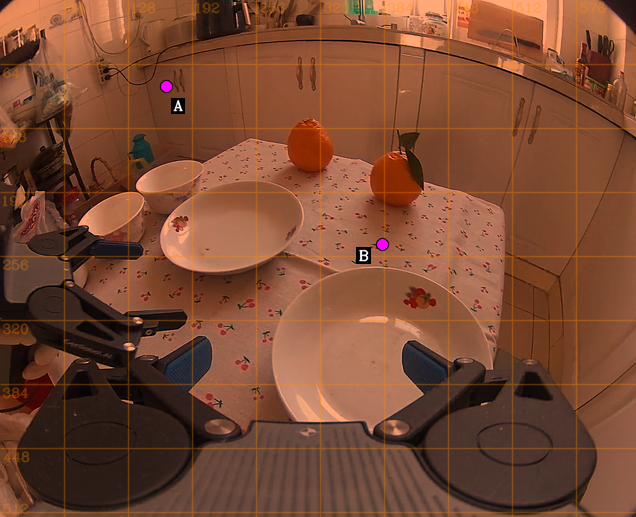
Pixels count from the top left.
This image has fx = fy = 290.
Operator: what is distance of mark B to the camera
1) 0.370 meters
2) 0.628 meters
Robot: 1
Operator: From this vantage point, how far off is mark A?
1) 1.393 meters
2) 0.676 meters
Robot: 1
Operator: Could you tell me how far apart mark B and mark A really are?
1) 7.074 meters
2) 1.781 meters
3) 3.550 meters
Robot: 2
